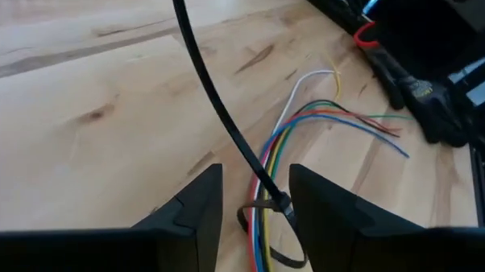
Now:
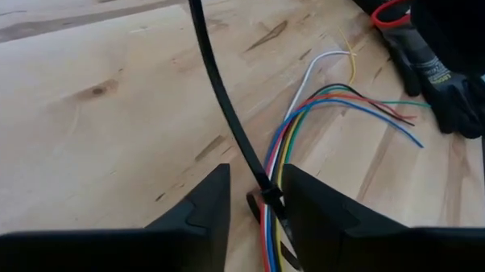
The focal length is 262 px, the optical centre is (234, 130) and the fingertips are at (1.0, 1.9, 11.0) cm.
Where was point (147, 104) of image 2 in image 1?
[143, 125]
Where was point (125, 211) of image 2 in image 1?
[122, 222]
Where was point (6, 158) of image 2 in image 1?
[11, 177]
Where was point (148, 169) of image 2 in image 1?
[143, 183]
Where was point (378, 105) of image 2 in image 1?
[363, 119]
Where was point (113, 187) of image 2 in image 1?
[111, 201]
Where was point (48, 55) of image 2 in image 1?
[52, 84]
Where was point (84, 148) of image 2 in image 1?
[84, 166]
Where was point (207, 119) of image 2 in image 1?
[200, 136]
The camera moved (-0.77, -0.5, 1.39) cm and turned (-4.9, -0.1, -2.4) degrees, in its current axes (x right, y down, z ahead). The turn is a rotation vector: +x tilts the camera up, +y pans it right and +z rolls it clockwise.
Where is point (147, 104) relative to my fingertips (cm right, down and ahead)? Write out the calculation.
Same point in image 1: (143, 125)
Lens distortion: small
With the camera's turn undone = (143, 125) rotated by (4.9, 0.1, 2.4) degrees = (144, 99)
Disparity in y = 99 - 104 = -5 px, too small to triangulate
Depth by eye ≈ 16.5 cm
Right of the camera = (x - centre x) * depth / focal length = (147 - 234) * 16.5 / 262 = -5.5 cm
Down from the camera = (y - centre y) * depth / focal length = (104 - 130) * 16.5 / 262 = -1.6 cm
From the fingertips = (right, down, depth) - fingertips = (-5.5, -1.6, 16.5) - (1.0, 1.9, 11.0) = (-6.5, -3.5, 5.5) cm
Would closing now pinch that exact spot? no
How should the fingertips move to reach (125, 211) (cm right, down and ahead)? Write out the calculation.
Same point in image 1: (122, 222)
Lens distortion: small
With the camera's turn undone = (122, 222) rotated by (4.9, 0.1, 2.4) degrees = (122, 193)
Disparity in y = 193 - 211 = -18 px
Pixels from centre = 193 - 130 = 63 px
Depth = (focal length * move down - pixels from centre * move ahead) / disparity = (262 * (-0.5) - 63 * 1.39) / (-18) = (-131 - 87.57) / (-18) = -218.57 / (-18) = 12.1 cm
Right of the camera = (x - centre x) * depth / focal length = (125 - 234) * 12.1 / 262 = -5.0 cm
Down from the camera = (y - centre y) * depth / focal length = (211 - 130) * 12.1 / 262 = 3.7 cm
From the fingertips = (right, down, depth) - fingertips = (-5.0, 3.7, 12.1) - (1.0, 1.9, 11.0) = (-6.0, 1.8, 1.1) cm
Would closing now pinch that exact spot? no
